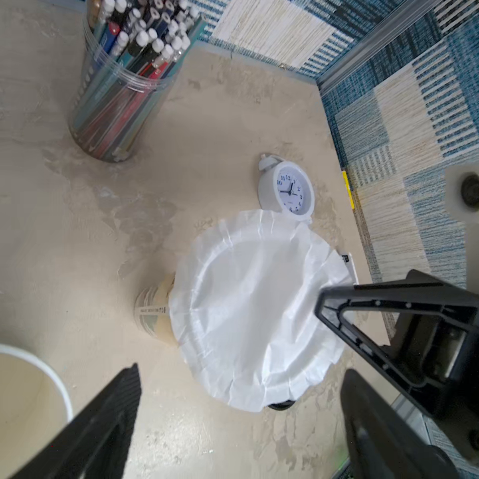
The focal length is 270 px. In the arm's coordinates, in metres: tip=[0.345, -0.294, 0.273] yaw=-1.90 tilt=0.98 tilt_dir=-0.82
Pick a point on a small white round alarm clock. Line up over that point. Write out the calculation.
Small white round alarm clock: at (289, 191)
Where the gripper would land: (105, 353)
Error right in the picture: about 0.262 m
Error up in the picture: about 0.251 m
Picture right, in the arm's axes = (cos(yaw), sin(yaw)) = (cos(-1.90), sin(-1.90)) = (-0.323, -0.946)
Picture up, in the arm's axes = (-sin(yaw), cos(yaw)) = (0.946, -0.323)
Move = error right * picture right + error up * picture up = 0.262 * (-0.323, -0.946) + 0.251 * (0.946, -0.323) = (0.153, -0.329) m
New position = tip + move = (0.345, -0.294) + (0.153, -0.329) = (0.498, -0.623) m
Length of the move = sqrt(0.153^2 + (-0.329)^2) = 0.363 m
Lined up before the move (within 0.02 m)? 0.363 >= 0.02, so no
